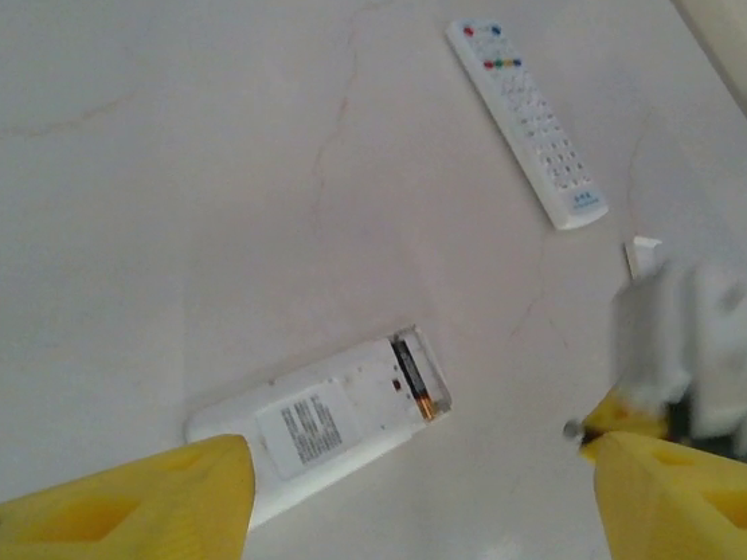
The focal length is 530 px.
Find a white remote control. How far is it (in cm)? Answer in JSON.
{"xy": [571, 198], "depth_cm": 37.0}
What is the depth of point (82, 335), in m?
0.222
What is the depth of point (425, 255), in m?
0.320
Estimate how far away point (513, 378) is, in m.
0.319
